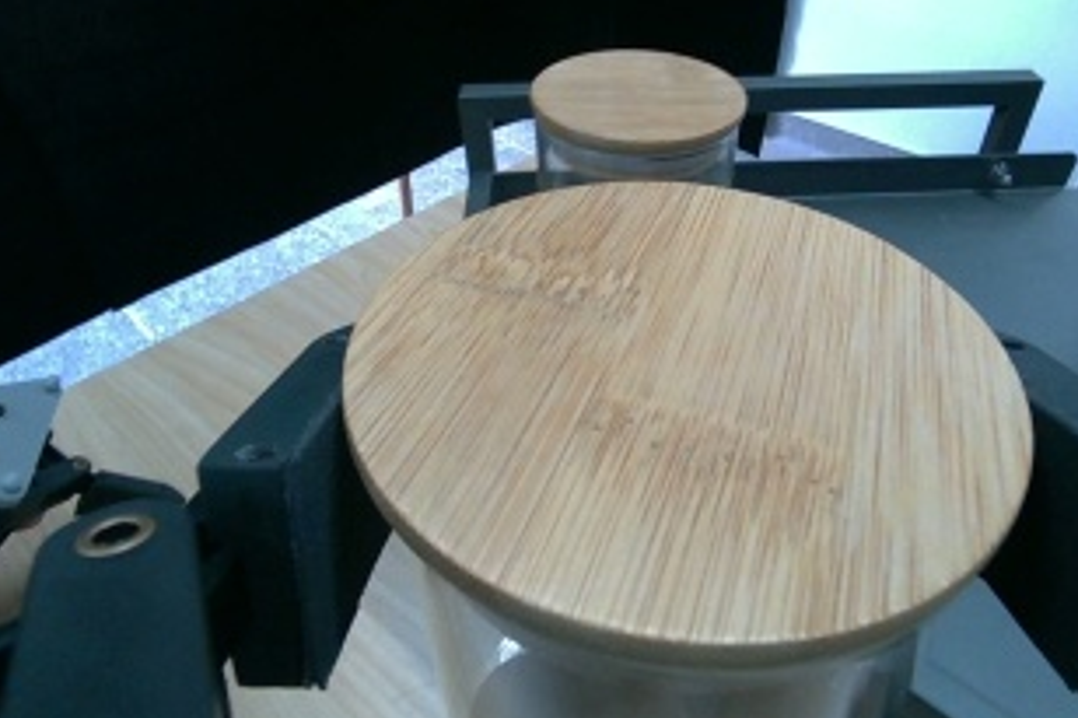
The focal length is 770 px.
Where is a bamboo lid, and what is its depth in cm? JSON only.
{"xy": [691, 429], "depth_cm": 6.7}
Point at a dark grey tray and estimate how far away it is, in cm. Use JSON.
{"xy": [1076, 285], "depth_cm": 27.4}
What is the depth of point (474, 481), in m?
0.063
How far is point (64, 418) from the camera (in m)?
0.388
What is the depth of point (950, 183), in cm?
32.1
